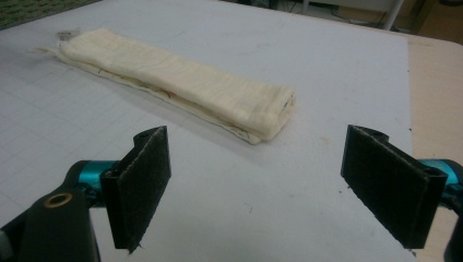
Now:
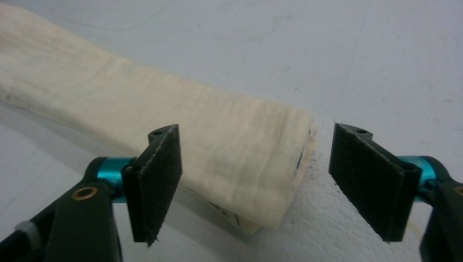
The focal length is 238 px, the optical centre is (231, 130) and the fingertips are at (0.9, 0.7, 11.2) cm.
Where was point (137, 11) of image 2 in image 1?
[165, 32]
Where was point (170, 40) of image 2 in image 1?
[190, 50]
